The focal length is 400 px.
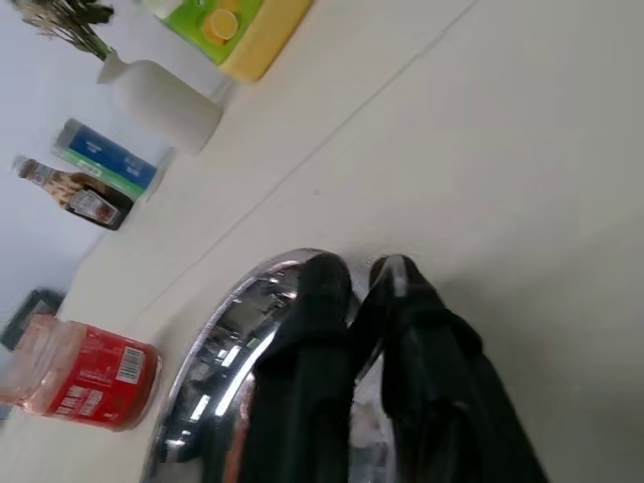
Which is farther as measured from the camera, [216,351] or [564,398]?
[216,351]

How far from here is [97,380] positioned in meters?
0.249

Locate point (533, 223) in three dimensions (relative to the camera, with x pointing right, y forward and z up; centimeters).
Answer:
(6.4, 11.7, 0.5)

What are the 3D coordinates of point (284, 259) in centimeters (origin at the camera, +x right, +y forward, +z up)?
(-1.4, 16.6, -0.7)

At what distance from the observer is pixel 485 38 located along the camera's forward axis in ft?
0.585

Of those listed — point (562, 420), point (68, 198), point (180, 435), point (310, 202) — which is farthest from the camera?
point (68, 198)

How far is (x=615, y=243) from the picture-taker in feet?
0.322

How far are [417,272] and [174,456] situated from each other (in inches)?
6.35

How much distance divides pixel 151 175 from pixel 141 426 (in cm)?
44.2

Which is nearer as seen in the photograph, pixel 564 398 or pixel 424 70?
pixel 564 398

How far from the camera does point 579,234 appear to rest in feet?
0.347

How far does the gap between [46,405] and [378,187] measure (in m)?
0.233

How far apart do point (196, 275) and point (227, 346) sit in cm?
13.5

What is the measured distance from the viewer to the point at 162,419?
193mm

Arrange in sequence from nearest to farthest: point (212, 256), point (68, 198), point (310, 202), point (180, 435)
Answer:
1. point (180, 435)
2. point (310, 202)
3. point (212, 256)
4. point (68, 198)

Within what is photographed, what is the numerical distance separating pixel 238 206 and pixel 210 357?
14.8cm

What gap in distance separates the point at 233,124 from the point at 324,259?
0.398m

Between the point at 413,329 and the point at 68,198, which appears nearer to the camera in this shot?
the point at 413,329

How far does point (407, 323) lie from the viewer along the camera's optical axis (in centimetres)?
6.9

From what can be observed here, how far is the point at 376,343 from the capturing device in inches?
3.37

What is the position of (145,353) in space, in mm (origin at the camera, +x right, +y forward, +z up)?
(-122, 282, -80)

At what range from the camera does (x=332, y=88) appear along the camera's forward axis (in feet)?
0.939

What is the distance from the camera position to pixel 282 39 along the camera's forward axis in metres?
0.429
